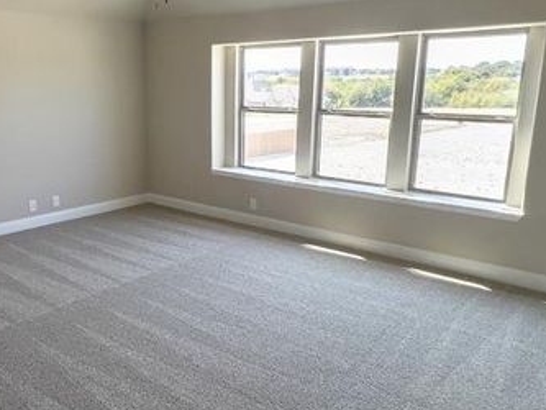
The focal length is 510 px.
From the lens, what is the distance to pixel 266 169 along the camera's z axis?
20.6 ft

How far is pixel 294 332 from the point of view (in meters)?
3.57

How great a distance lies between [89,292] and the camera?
398cm

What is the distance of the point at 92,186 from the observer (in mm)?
6206

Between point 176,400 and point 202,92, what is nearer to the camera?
point 176,400

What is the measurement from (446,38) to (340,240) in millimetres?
2139

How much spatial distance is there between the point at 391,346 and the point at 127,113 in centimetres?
452

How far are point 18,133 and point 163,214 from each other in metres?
2.00

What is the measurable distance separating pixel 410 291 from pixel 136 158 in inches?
157

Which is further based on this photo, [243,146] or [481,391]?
[243,146]

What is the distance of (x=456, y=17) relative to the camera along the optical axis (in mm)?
4579

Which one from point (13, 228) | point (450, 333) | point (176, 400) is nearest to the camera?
point (176, 400)

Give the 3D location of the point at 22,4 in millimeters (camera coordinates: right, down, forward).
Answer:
(-2635, -2091, 4941)

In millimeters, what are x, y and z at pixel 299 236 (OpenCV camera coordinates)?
(215, 347, 5742)

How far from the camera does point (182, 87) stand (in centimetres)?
629

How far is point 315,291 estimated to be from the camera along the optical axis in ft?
14.0

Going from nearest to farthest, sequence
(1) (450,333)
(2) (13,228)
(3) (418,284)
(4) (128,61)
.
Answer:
(1) (450,333) < (3) (418,284) < (2) (13,228) < (4) (128,61)

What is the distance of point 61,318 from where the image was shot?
11.5 ft

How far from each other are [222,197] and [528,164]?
3212 millimetres

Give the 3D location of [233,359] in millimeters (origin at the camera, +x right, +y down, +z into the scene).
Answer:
(-278, 953, 3169)

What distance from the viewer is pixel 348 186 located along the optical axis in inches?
220

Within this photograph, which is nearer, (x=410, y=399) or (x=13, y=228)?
(x=410, y=399)

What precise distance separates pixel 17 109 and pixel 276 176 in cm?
300
